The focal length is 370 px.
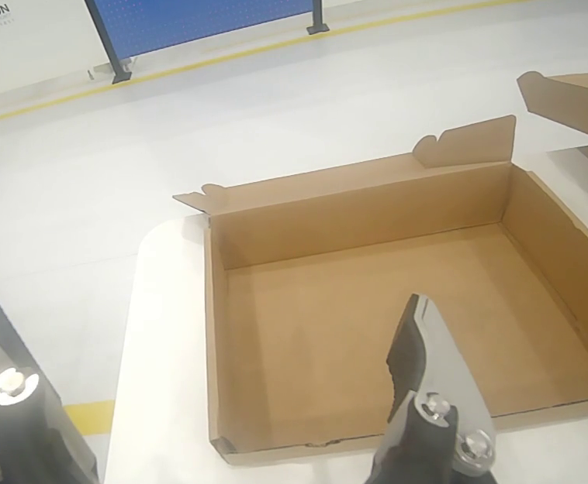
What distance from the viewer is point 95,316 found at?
128.7 centimetres

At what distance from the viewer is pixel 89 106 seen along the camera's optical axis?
254.3 cm

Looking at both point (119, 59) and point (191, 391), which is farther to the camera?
point (119, 59)

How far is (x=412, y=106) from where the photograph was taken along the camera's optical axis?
2049mm

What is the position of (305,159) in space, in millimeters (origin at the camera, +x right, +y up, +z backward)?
(48, 382, -1820)

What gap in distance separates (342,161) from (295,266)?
4.721ft

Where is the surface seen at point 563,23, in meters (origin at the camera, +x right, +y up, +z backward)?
(1.671, 1.356, -2.601)

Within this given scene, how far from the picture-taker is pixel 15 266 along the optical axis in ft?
4.92

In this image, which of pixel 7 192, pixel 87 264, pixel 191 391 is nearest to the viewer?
pixel 191 391

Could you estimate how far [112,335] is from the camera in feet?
4.03

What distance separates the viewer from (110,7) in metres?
2.49

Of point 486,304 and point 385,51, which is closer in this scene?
point 486,304

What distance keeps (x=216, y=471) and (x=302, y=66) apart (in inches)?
103.01

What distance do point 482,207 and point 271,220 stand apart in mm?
220

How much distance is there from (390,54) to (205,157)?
1387 millimetres

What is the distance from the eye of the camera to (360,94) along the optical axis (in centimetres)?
218.9

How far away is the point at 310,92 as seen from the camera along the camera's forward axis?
2275 mm

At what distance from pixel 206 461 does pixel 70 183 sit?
2064mm

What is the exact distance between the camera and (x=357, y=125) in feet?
6.53

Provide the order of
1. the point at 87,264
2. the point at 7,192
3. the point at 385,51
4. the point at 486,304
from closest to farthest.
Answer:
the point at 486,304
the point at 87,264
the point at 7,192
the point at 385,51

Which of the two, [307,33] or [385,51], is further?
[307,33]

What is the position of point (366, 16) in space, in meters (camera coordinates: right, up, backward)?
(0.527, 1.668, -3.002)

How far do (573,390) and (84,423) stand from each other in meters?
1.21
